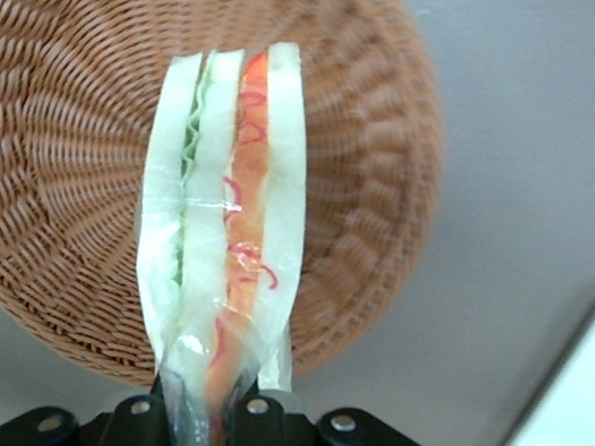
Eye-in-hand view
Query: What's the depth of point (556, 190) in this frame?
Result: About 33.3 centimeters.
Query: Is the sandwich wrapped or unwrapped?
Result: The sandwich is wrapped in clear plastic.
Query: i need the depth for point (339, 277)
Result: About 31.8 centimeters.
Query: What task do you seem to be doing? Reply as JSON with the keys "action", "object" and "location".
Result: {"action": "picking up or placing", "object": "wrapped sandwich", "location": "round wicker basket"}
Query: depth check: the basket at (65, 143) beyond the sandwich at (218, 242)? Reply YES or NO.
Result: YES.
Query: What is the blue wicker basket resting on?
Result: The basket is brown, not blue; it's on a grey surface.
